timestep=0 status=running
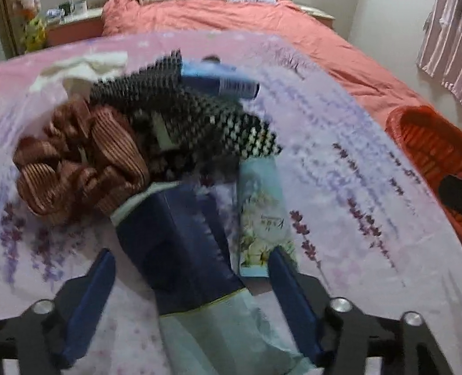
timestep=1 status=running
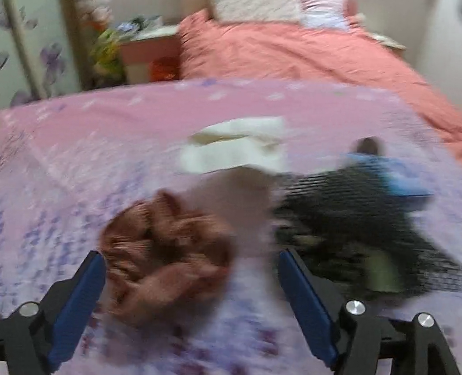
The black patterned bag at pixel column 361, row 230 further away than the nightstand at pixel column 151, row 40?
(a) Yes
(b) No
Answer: b
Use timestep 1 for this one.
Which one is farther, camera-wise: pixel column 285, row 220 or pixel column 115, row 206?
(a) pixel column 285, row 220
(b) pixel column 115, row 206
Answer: b
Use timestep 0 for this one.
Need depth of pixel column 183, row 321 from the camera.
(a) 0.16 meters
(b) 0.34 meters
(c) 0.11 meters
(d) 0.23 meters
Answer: c
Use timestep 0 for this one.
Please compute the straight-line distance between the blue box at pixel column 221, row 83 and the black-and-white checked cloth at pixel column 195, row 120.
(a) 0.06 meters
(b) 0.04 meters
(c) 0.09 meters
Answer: a
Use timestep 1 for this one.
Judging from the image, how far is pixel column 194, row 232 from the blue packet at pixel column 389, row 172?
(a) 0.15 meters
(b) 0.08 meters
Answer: a
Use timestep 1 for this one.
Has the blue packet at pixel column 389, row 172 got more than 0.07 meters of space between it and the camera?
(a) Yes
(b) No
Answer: a
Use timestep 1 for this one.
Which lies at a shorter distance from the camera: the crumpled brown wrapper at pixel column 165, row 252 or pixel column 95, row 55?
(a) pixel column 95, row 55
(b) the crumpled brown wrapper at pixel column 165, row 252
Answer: b
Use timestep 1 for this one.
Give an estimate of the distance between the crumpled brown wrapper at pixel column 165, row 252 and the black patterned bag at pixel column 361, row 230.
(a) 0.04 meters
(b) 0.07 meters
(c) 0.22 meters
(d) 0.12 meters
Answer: d
